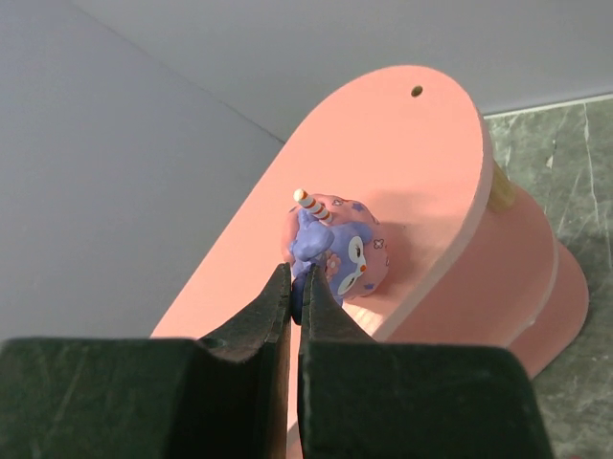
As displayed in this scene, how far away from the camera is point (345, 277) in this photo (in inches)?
6.99

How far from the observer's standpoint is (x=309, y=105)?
0.720 m

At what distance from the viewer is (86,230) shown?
599mm

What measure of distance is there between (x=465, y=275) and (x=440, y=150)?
6.86 inches

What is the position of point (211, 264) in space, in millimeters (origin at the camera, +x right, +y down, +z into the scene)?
(-90, 33, 330)

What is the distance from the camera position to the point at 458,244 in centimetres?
19.7

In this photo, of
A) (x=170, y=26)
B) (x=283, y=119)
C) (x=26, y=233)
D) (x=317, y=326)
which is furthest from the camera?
(x=283, y=119)

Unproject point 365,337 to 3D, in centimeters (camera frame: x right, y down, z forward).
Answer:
(1.1, 2.4, 8.1)

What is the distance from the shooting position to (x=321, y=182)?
0.274 meters

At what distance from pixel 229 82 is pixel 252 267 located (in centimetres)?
52.1

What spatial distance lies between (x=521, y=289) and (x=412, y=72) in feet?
0.658

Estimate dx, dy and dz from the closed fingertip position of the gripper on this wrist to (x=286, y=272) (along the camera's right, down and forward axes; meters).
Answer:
(-0.004, -0.003, -0.018)

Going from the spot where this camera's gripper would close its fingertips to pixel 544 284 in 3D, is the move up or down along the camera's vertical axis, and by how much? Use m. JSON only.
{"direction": "down", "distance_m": 0.028}

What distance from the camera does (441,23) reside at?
0.467 meters

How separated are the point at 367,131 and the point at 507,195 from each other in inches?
6.17

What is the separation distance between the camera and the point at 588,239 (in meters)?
0.462

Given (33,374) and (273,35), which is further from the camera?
(273,35)

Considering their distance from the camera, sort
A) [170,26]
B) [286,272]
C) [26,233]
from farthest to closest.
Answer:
1. [170,26]
2. [26,233]
3. [286,272]

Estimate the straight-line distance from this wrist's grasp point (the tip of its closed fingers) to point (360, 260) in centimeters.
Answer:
4.6

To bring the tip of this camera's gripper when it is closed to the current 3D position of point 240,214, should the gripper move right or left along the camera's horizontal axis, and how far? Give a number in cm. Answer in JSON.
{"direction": "left", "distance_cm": 5.8}

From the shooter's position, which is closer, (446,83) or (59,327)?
(446,83)

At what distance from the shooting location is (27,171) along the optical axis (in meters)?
0.544

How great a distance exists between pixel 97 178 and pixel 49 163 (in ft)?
0.221

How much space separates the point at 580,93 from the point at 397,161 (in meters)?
0.459

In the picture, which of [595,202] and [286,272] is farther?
[595,202]

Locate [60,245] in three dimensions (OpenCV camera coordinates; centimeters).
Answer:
(-38.9, 2.8, 57.4)

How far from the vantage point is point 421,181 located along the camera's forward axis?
0.714 feet
